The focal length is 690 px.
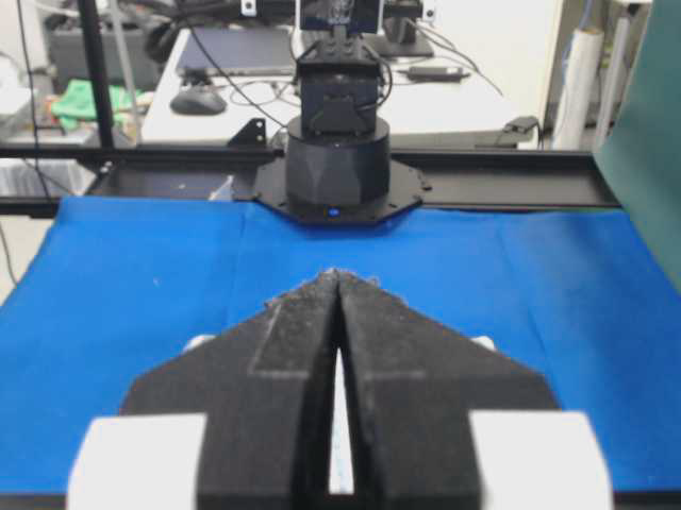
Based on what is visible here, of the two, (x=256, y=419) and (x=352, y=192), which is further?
(x=352, y=192)

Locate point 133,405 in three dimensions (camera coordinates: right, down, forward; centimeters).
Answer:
(-2.3, 1.6, 8.0)

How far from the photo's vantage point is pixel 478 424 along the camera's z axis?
0.265 feet

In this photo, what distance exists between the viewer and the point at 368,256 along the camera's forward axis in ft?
2.328

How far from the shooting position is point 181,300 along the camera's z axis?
0.644m

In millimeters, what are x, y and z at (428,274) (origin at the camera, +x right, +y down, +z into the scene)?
(91, 10, 685)

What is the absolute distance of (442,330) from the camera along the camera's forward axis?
0.114m

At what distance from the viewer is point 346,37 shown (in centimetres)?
74.6

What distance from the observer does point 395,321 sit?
11.4 cm

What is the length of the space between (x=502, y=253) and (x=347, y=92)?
23.4 centimetres

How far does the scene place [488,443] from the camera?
0.256 ft

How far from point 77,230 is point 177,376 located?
710mm

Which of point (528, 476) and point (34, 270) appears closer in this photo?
point (528, 476)

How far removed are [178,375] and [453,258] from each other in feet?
2.100

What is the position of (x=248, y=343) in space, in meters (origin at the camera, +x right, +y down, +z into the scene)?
(-0.013, 0.012, 0.106)

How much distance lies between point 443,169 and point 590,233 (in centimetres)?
20.8

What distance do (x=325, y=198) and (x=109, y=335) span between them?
11.15 inches

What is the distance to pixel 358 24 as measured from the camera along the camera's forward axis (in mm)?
725

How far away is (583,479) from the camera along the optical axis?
80 mm

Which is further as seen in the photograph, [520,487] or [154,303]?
[154,303]

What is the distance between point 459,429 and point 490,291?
0.598 meters
